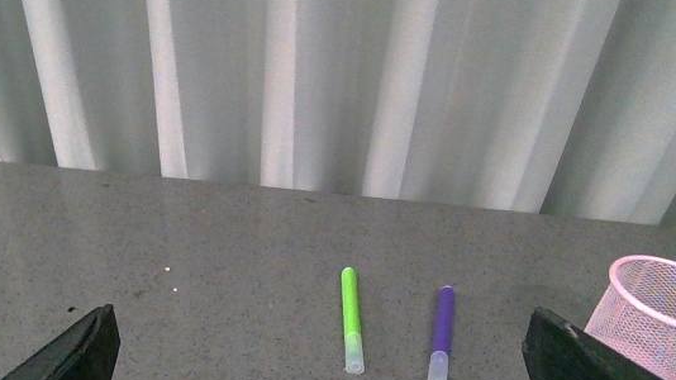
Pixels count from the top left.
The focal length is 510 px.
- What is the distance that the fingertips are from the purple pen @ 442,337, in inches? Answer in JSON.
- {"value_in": 15.5}
